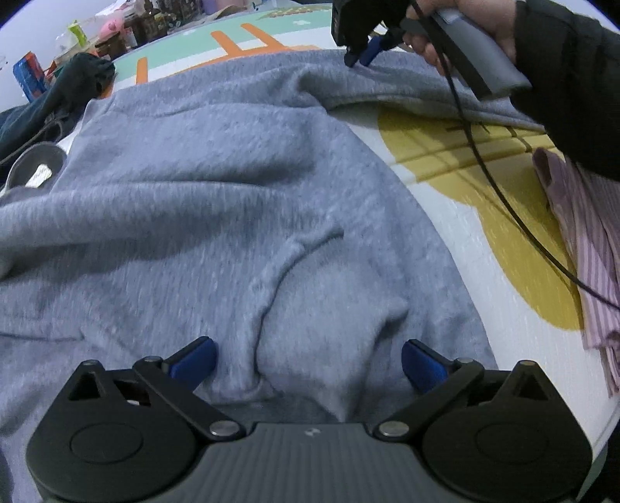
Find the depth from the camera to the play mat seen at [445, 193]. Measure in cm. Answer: 20.0cm
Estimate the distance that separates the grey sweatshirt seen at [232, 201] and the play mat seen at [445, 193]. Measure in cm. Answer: 15.5cm
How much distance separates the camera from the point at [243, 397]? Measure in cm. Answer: 13.2cm
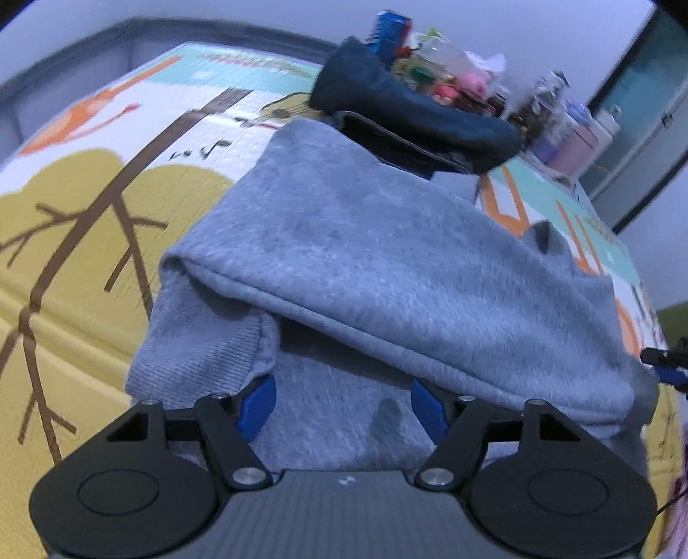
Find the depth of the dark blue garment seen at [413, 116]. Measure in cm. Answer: 32.2cm
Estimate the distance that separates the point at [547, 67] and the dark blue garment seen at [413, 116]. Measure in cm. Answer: 119.0cm
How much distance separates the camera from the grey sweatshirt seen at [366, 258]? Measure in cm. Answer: 20.6cm
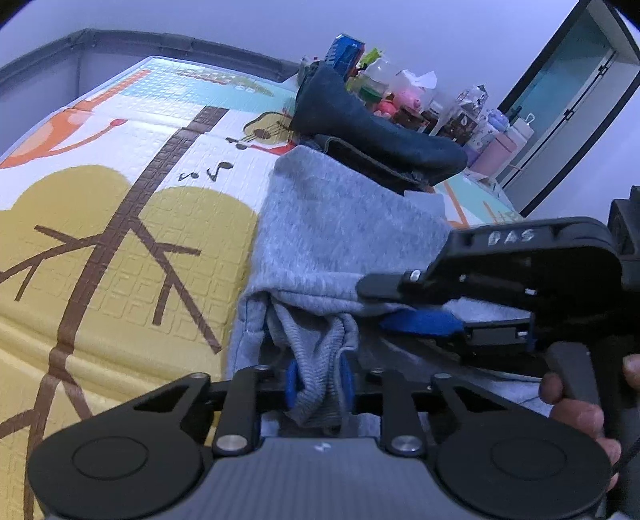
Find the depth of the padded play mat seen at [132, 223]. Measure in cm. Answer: 19.8cm
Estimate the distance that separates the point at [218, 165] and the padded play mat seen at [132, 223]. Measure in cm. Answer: 11.6cm
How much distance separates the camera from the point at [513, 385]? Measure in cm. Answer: 24.0cm
